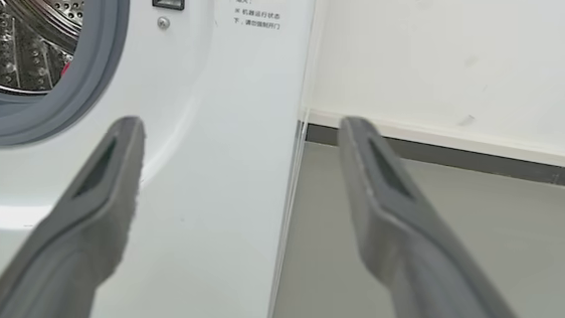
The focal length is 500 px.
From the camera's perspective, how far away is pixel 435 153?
1.030 meters

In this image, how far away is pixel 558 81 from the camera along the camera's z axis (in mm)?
910

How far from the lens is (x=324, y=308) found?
2.416 ft

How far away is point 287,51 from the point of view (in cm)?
31.4

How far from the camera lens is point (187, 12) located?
0.326 meters

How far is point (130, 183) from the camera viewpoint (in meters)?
0.097

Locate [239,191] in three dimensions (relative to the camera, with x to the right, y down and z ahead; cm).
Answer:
(-3.4, 2.5, 38.5)

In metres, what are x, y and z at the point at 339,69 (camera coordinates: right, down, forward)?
(0.110, -0.177, 0.974)

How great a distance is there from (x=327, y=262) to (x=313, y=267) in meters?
0.027

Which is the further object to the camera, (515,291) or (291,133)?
(515,291)

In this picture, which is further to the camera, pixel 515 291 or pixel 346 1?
pixel 346 1

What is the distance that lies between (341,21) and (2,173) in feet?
2.178

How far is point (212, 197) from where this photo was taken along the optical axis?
0.393 m

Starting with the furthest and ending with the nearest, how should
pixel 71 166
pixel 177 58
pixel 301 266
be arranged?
pixel 301 266, pixel 71 166, pixel 177 58

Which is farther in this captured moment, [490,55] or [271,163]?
[490,55]

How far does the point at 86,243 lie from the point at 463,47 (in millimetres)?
924

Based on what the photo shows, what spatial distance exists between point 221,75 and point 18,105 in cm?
24.0

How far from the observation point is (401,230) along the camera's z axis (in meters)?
0.085

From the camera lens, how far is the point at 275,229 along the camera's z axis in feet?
1.321

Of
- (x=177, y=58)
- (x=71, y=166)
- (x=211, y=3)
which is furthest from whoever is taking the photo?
(x=71, y=166)

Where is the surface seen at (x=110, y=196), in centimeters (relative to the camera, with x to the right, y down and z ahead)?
(-3.1, 0.7, 8.8)

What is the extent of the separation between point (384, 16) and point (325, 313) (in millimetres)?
521

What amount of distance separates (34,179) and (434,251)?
0.443 metres
